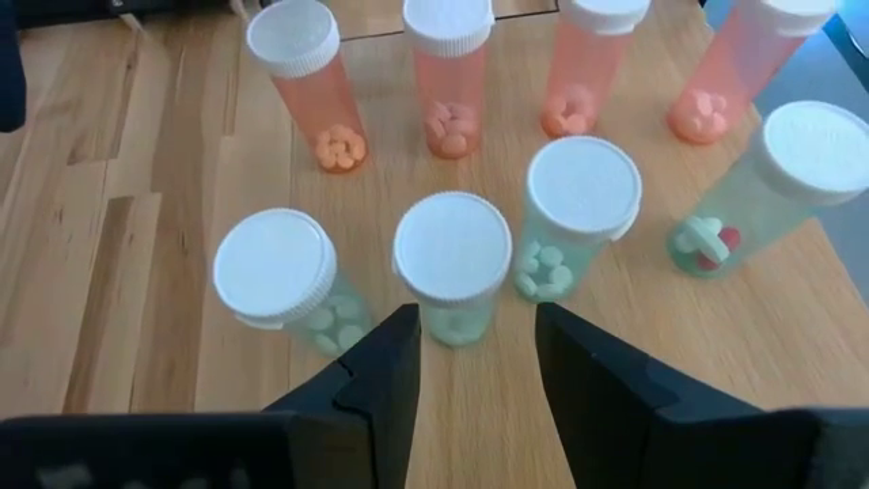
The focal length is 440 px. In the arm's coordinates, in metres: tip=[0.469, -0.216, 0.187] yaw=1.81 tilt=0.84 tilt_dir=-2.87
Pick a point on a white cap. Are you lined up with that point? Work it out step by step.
White cap: at (454, 243)
Where the gripper would land if lowered vertically: (484, 319)
Offset right in the image ≈ -0.007 m
Offset up in the image ≈ 0.011 m
Image right, in the arm's axes = (cos(yaw), sin(yaw)) = (cos(1.81), sin(1.81)) = (-0.237, 0.972)
Image up, in the arm's axes = (-sin(yaw), cos(yaw)) = (-0.972, -0.237)
Move = offset right × image right + offset up × image up = -0.007 × (-0.237, 0.972) + 0.011 × (-0.972, -0.237) = (-0.009, -0.009) m
Goal = tip + move = (0.469, -0.216) + (-0.009, -0.009) = (0.460, -0.225) m
Length of the move = √((-0.009)² + (-0.009)²) = 0.013 m
Lined up (within 0.02 m)? 0.013 < 0.02, so yes
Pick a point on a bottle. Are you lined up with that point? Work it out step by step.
Bottle: at (281, 285)
Where the gripper would land if lowered vertically: (484, 319)
Offset right in the image ≈ -0.045 m
Offset up in the image ≈ 0.002 m
Image right, in the arm's axes = (cos(yaw), sin(yaw)) = (cos(1.81), sin(1.81)) = (-0.237, 0.972)
Image up, in the arm's axes = (-sin(yaw), cos(yaw)) = (-0.972, -0.237)
Move = offset right × image right + offset up × image up = -0.045 × (-0.237, 0.972) + 0.002 × (-0.972, -0.237) = (0.009, -0.044) m
Goal = tip + move = (0.469, -0.216) + (0.009, -0.044) = (0.478, -0.260) m
Length of the move = √(0.009² + (-0.044)²) = 0.045 m
Lined up (within 0.02 m)? 0.045 ≥ 0.02, so no
